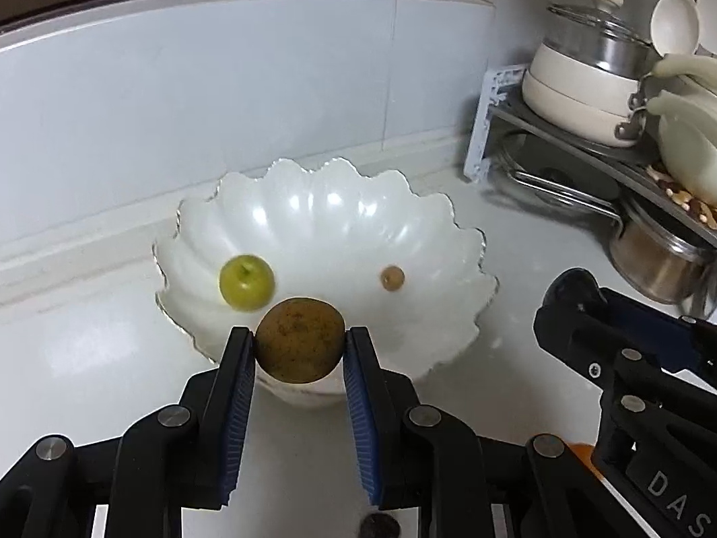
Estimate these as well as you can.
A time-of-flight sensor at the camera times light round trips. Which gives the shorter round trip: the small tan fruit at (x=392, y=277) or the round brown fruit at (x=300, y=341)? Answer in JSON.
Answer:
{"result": "the round brown fruit"}
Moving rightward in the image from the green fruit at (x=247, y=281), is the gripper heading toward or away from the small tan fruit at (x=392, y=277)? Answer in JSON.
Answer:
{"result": "toward"}
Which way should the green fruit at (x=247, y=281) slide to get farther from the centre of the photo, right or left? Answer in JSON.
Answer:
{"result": "left"}
